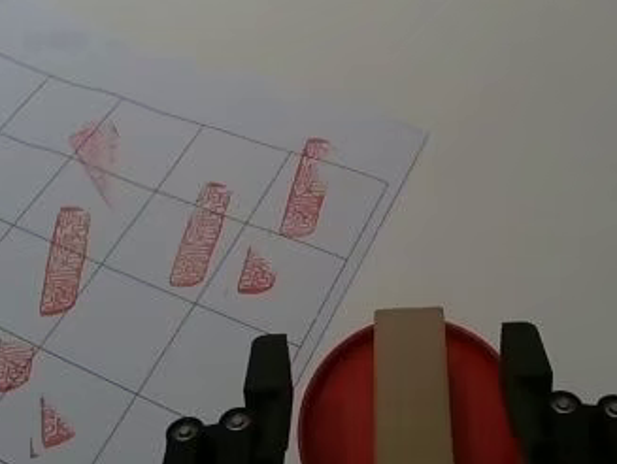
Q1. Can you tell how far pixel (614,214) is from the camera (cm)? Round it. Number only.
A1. 25

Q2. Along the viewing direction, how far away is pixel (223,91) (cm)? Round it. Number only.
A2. 30

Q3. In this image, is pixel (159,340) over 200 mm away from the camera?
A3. Yes.

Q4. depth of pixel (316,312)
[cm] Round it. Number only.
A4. 24

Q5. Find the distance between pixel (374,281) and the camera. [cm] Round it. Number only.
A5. 25

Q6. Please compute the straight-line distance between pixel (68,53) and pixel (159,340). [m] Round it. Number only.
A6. 0.14

